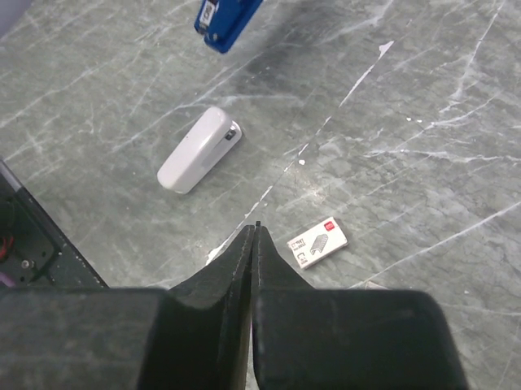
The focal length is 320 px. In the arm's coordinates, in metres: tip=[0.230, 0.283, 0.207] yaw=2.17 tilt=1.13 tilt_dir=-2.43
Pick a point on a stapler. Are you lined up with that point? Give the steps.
Stapler: at (214, 134)
Spot straight below the gripper: (305, 254)
Error right in the picture ≈ -0.086 m
Error up in the picture ≈ 0.122 m
Picture right, in the arm's axes = (cos(yaw), sin(yaw)) = (cos(2.17), sin(2.17)) = (-0.564, 0.826)
Picture up, in the arm's axes = (-sin(yaw), cos(yaw)) = (-0.826, -0.564)
Move = error right * picture right + error up * picture up = -0.086 * (-0.564, 0.826) + 0.122 * (-0.826, -0.564) = (-0.052, -0.140) m
Target = tip + move = (0.230, 0.283) + (-0.052, -0.140) = (0.178, 0.143) m
Length of the move = sqrt((-0.052)^2 + (-0.140)^2) = 0.149 m
Lined up (within 0.02 m)? 0.149 >= 0.02, so no
